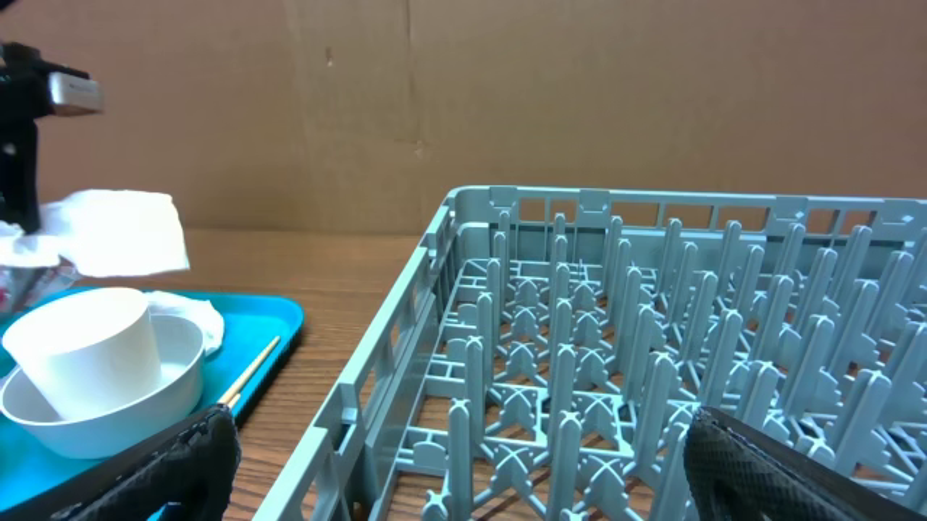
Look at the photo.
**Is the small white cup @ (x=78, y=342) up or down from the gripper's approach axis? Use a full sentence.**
To aim directly at the small white cup @ (x=78, y=342), the end effector must shift, in its own frame, down.

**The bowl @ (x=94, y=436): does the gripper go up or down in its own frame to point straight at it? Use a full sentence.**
For pointing at the bowl @ (x=94, y=436), the required vertical shift in gripper coordinates is down.

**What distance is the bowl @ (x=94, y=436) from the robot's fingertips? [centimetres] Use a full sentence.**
Right now, the bowl @ (x=94, y=436) is 30.5cm from the gripper tips.

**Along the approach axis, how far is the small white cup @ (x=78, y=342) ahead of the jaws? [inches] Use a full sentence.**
Counting only the direction the gripper points, the small white cup @ (x=78, y=342) is ahead of the jaw tips by 6.4in.

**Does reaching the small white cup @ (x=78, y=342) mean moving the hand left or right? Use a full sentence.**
With respect to the fingers, the small white cup @ (x=78, y=342) is located on the left.

